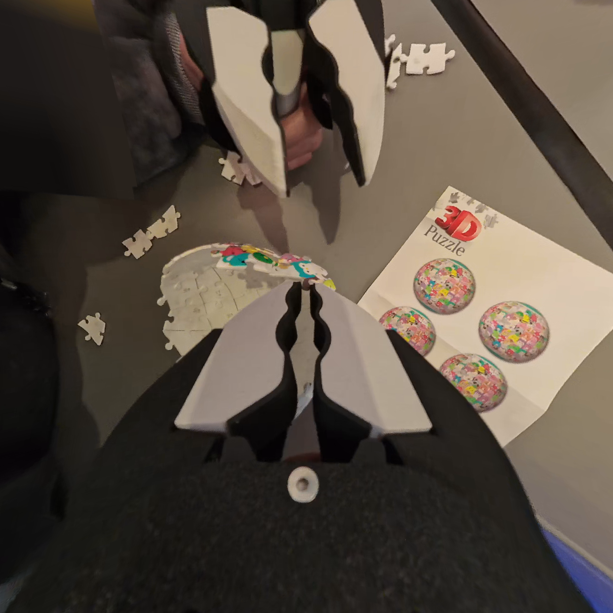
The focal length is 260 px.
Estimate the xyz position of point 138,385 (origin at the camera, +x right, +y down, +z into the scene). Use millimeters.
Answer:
(-183, 86, 280)

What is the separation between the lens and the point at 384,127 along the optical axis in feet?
0.750

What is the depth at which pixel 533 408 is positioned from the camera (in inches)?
7.30

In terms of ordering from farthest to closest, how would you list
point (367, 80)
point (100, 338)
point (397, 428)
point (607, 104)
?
point (100, 338)
point (607, 104)
point (367, 80)
point (397, 428)

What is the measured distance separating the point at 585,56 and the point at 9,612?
37.7 centimetres

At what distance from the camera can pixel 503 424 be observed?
191 mm

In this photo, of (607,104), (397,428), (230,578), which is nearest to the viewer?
(230,578)

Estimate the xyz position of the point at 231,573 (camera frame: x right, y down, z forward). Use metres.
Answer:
(-0.011, 0.041, 0.039)

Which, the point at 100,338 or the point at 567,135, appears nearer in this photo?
the point at 567,135

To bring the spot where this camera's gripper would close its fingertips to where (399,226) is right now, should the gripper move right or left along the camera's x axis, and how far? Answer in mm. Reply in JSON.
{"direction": "right", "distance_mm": 80}

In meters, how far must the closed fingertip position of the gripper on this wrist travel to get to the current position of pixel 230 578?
0.117

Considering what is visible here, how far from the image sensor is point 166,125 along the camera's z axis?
0.805ft

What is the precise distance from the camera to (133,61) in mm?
211

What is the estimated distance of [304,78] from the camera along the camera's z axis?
162 millimetres

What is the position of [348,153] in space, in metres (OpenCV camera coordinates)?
(0.021, -0.075, 0.126)

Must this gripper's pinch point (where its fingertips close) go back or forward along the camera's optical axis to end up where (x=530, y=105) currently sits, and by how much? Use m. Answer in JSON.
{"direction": "forward", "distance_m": 0.057}

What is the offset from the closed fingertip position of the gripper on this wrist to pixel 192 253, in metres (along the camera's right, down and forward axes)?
(-0.068, -0.022, 0.012)

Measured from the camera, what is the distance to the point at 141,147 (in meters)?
0.248

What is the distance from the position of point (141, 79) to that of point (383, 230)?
9.55 inches

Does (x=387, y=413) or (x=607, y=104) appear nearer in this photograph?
(x=387, y=413)

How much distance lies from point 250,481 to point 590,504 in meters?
0.262

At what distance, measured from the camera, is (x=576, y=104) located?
192 millimetres

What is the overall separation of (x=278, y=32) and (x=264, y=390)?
0.622 ft

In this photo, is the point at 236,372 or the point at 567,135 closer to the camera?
the point at 236,372

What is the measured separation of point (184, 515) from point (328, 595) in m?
0.026

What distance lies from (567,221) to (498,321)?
8.7 centimetres

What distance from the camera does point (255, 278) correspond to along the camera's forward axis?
0.199m
